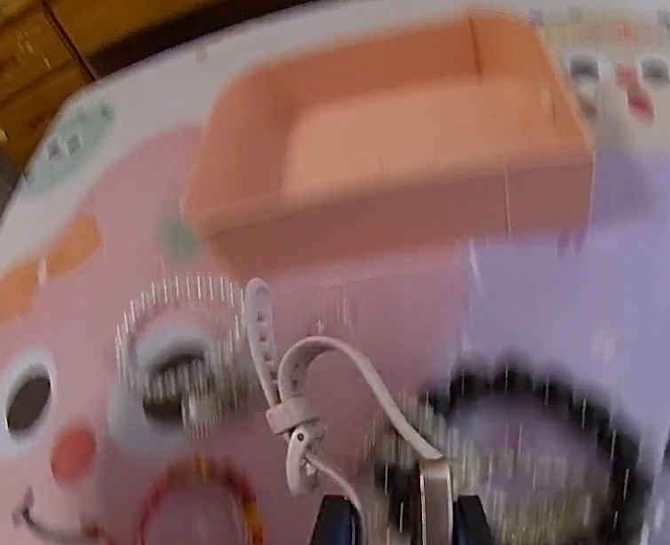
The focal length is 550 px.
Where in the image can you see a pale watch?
[423, 541]

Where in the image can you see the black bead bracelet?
(543, 400)

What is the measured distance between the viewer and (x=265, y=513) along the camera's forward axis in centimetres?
19.1

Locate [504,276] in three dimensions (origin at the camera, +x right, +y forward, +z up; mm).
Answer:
(70, 219, 0)

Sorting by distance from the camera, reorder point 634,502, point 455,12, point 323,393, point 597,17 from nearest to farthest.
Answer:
1. point 634,502
2. point 323,393
3. point 597,17
4. point 455,12

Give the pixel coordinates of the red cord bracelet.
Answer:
(203, 514)

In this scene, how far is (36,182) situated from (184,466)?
330 mm

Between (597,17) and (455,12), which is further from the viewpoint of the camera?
(455,12)

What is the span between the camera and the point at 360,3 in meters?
0.417

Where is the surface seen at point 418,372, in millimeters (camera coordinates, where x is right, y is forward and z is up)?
(32, 206, -39)

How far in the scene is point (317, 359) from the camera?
22.4 cm

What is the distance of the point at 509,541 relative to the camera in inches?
5.92

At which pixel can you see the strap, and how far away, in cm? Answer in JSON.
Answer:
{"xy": [294, 379], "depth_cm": 15.2}

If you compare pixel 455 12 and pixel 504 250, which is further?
pixel 455 12

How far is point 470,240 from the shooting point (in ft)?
0.760

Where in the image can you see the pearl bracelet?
(186, 310)

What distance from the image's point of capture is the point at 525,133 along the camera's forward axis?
264 mm

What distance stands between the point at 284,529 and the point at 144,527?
2.64 inches

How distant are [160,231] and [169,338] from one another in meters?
0.080

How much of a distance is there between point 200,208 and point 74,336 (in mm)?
113

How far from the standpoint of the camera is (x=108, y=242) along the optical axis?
0.325 m

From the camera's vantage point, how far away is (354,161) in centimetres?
28.8
